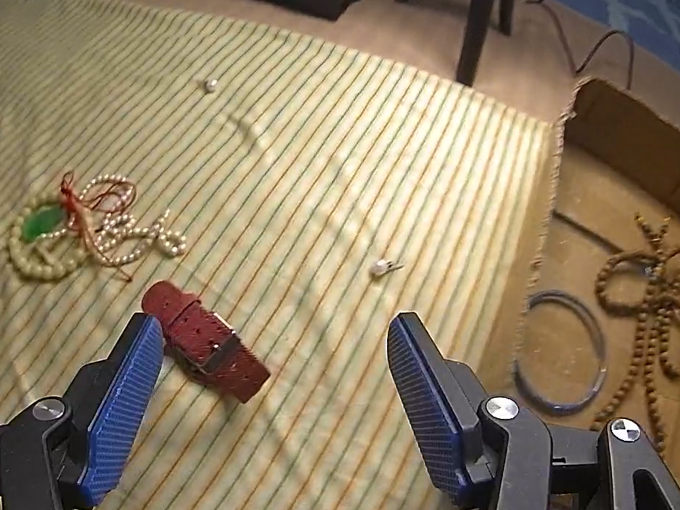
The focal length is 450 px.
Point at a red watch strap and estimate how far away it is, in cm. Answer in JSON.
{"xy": [208, 347], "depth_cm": 16.3}
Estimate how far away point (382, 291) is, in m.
0.230
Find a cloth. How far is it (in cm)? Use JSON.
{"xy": [309, 157], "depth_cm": 28.0}
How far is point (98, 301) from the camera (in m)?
0.224
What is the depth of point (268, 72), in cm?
32.2
